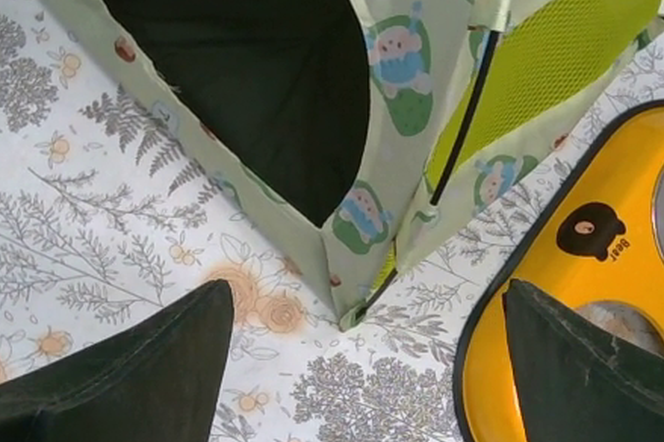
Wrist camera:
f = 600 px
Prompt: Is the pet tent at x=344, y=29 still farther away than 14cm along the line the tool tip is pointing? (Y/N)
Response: Y

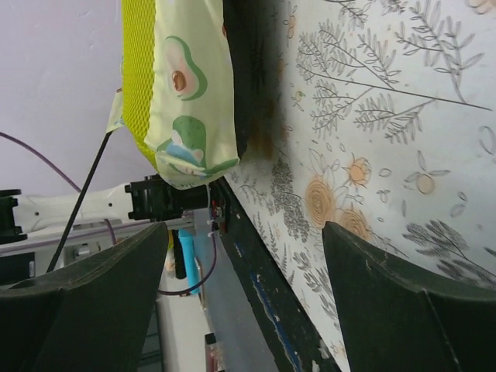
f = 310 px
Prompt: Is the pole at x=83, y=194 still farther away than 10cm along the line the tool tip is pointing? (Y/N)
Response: Y

